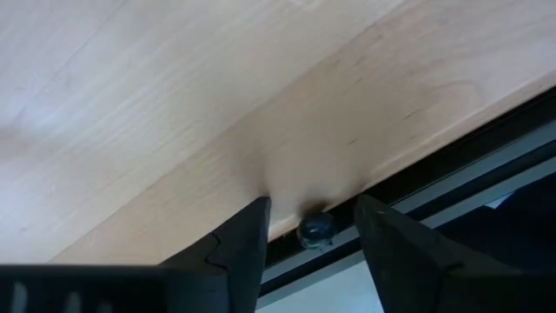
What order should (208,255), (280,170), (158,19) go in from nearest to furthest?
(208,255) < (158,19) < (280,170)

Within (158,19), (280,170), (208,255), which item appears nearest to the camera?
(208,255)

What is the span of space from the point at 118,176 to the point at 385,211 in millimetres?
98

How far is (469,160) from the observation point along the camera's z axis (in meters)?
0.092

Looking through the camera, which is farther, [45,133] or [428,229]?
[45,133]

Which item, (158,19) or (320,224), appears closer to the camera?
(158,19)

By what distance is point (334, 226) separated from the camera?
0.350ft

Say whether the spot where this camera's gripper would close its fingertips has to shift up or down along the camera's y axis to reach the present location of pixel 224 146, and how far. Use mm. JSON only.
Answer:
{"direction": "up", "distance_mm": 24}

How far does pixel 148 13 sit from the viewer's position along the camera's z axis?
8.2 centimetres

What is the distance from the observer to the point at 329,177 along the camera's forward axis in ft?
0.344

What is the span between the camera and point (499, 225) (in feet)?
0.340

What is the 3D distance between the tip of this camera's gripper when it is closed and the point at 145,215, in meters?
0.067

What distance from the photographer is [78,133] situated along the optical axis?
10.0cm

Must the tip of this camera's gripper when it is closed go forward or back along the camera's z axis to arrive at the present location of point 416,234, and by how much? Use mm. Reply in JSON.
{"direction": "back", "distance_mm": 38}

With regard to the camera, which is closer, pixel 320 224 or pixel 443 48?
pixel 443 48

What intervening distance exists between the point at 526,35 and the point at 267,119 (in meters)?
0.080

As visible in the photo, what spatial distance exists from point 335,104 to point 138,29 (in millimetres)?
65

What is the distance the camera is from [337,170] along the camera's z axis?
103 millimetres

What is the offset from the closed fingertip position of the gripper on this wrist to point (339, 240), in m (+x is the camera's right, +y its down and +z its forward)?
(0.013, 0.013, 0.002)

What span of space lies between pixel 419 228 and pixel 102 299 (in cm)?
7.1

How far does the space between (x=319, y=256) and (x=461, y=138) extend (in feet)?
0.231

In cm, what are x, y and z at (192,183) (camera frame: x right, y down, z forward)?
(-3.4, 0.9, 10.8)

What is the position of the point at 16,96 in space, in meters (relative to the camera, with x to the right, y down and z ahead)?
(-0.089, -0.021, 0.094)

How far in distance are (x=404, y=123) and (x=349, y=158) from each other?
22mm

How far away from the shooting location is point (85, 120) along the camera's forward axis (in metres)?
0.098

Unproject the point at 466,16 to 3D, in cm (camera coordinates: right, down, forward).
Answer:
(5.3, -4.1, 7.9)

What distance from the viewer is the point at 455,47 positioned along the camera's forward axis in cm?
8.3
